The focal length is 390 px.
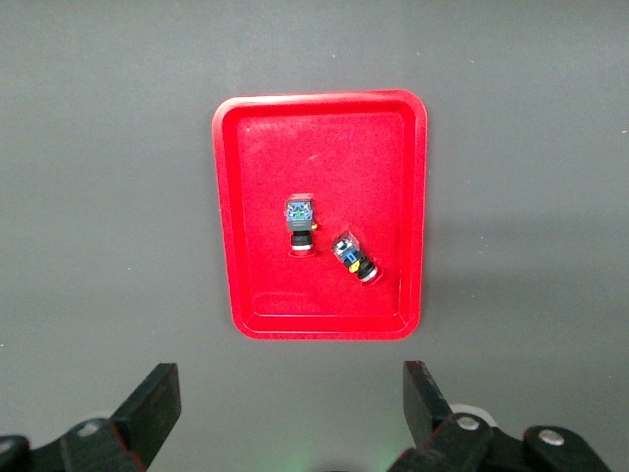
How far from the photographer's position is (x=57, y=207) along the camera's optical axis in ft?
1.847

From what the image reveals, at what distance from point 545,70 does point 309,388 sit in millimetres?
545

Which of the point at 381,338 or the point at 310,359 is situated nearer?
the point at 381,338

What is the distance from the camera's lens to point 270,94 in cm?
49.8

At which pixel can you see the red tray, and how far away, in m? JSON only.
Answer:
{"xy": [244, 197], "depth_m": 0.536}

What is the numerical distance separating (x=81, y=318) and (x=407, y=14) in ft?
2.095

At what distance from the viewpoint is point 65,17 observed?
1.622 feet

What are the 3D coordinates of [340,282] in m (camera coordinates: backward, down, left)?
(-0.557, 0.067, -0.037)

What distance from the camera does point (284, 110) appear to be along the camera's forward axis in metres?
0.497

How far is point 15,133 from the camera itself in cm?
53.9

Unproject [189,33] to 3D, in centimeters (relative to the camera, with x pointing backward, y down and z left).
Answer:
(-48.7, -25.4, 15.7)

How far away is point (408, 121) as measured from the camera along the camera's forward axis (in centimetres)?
48.4

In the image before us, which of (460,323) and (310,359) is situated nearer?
(460,323)

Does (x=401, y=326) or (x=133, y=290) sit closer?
(x=401, y=326)

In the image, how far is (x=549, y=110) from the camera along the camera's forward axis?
0.475m

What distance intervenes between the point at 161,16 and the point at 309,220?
0.315 metres

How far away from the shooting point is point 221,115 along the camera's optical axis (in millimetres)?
491

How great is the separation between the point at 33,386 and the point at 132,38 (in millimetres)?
587
